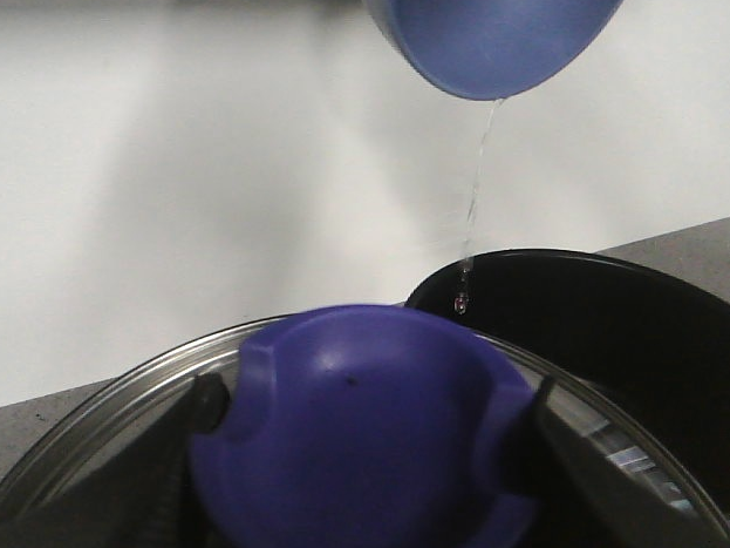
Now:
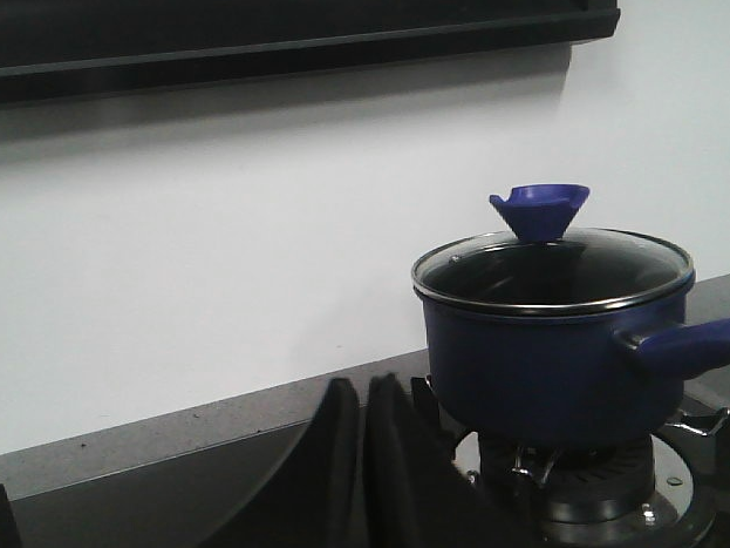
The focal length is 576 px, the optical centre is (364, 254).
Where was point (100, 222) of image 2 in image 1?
out of view
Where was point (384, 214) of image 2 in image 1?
[322, 153]
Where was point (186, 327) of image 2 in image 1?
[19, 300]
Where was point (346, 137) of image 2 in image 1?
[279, 37]
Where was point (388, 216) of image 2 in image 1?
[326, 156]
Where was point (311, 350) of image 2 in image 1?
[206, 323]
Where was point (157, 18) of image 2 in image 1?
out of view
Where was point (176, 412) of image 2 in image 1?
[8, 406]
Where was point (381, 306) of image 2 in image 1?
[304, 270]
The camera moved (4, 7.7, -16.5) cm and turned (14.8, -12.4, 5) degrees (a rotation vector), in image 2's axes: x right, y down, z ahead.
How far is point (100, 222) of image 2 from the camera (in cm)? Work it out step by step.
Same point in image 1: out of view, so can't triangulate
Depth by eye ≈ 52.3 cm
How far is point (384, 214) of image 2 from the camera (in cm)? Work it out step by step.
Same point in image 1: (322, 153)
Lens distortion: small
With the camera's turn undone = (322, 153) rotated by (-14.8, 12.4, -5) degrees = (446, 302)
Parallax in y = 302 − 214 = 88 px
Pixels from centre = 302 − 254 = 48 px
Depth = (focal length × move down − pixels from centre × move ahead) ÷ parallax = (576 × 7.7 − 48 × (-16.5)) ÷ 88 = (4435.2 − (-792)) ÷ 88 = 5227.2 ÷ 88 = 59.4 cm
